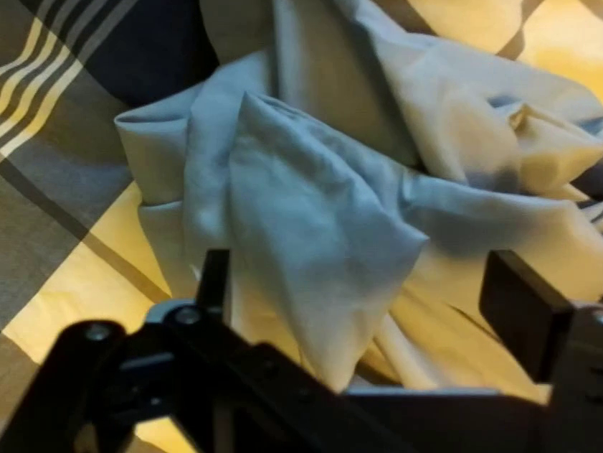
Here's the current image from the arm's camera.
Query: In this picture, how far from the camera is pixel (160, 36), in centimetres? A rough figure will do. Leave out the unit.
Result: 26
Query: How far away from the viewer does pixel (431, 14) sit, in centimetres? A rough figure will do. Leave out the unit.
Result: 26
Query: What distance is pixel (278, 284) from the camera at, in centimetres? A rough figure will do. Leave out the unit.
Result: 20
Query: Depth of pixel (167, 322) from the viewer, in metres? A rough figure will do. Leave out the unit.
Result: 0.11
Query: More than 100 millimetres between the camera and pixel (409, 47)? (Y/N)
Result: Y.
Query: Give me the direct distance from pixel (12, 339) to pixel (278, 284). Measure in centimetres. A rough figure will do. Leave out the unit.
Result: 19
